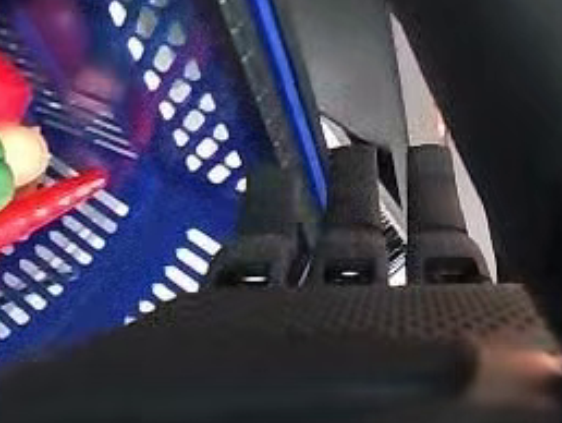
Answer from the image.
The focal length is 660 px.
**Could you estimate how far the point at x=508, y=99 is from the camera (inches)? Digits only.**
2.3

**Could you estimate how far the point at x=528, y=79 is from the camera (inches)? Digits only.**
2.2

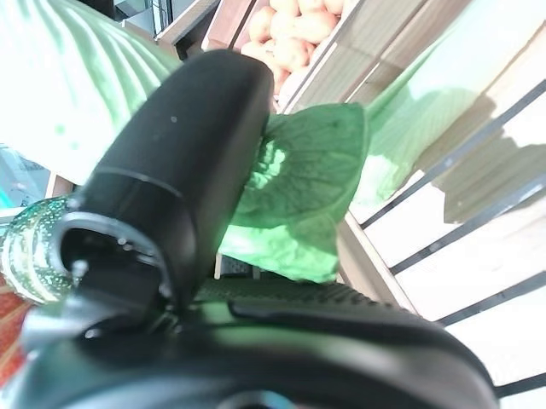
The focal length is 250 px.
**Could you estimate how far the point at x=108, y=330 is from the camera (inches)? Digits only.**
2.0

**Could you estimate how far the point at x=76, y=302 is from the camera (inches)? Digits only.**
2.0

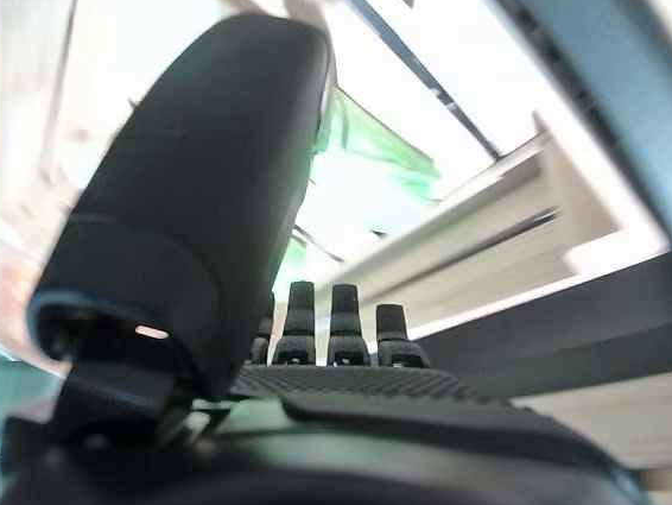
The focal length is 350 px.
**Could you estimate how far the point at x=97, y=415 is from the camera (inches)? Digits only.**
1.8

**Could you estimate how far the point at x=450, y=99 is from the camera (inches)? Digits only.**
12.7

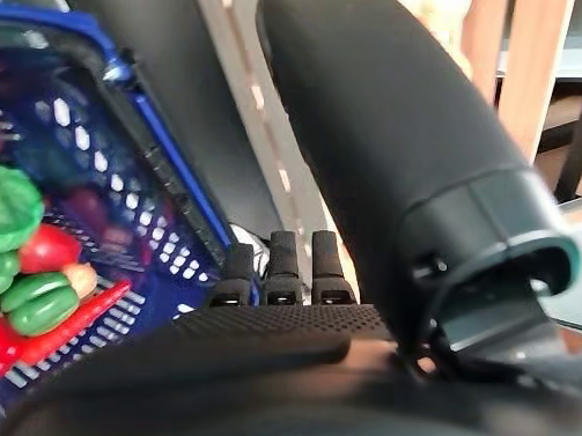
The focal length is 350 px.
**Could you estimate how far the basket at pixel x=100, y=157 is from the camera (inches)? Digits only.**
13.8

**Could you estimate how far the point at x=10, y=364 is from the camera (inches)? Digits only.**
18.1

